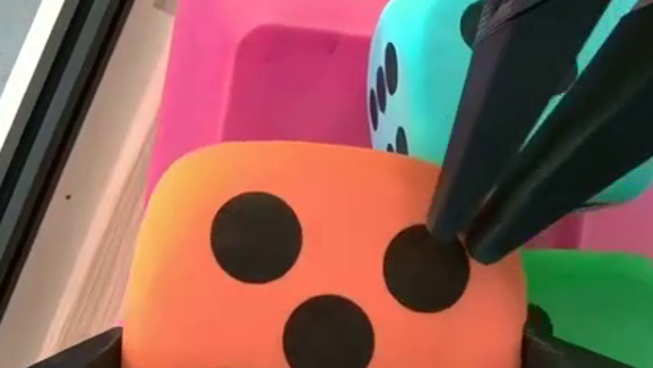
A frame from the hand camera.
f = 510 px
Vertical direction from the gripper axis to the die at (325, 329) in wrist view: up
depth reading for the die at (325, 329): 0.095 meters
